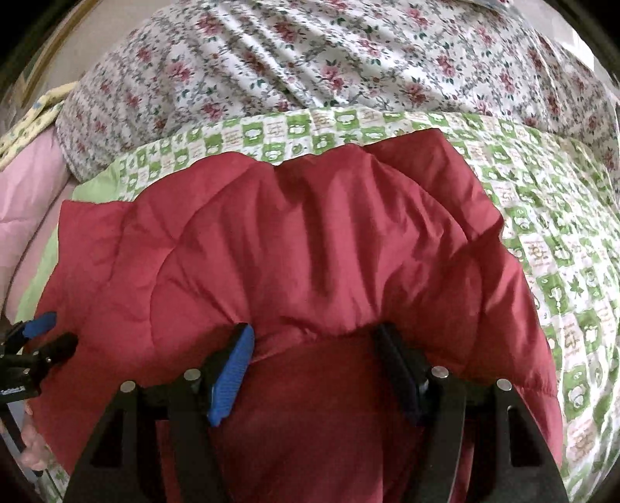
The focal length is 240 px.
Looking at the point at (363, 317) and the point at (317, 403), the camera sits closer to the point at (317, 403).
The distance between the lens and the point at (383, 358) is 0.096 m.
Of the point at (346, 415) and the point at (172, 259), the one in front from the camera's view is the point at (346, 415).
